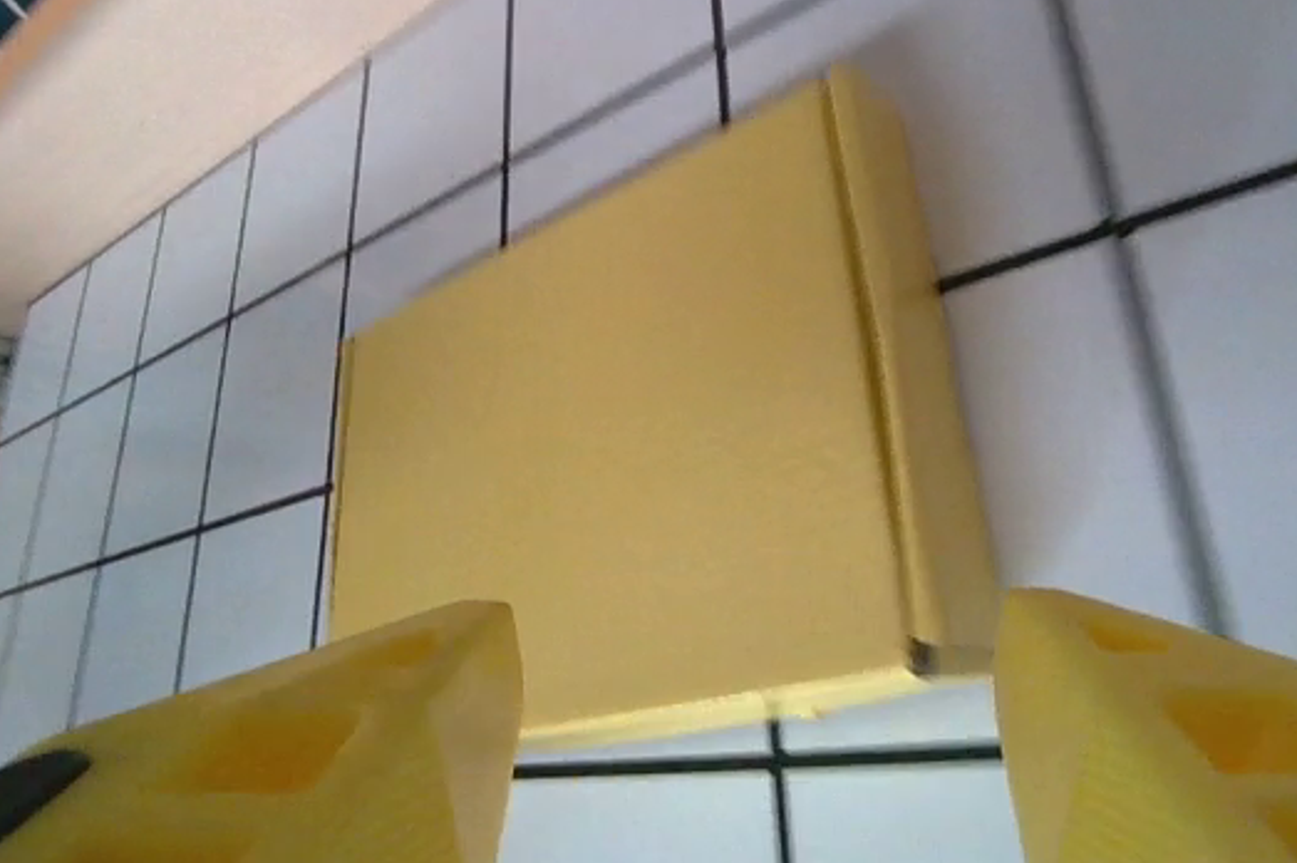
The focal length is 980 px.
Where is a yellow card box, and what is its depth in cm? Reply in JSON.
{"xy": [668, 427], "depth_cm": 22.9}
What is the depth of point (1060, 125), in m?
0.223
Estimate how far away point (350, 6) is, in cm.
41.9
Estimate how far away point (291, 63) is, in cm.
45.1
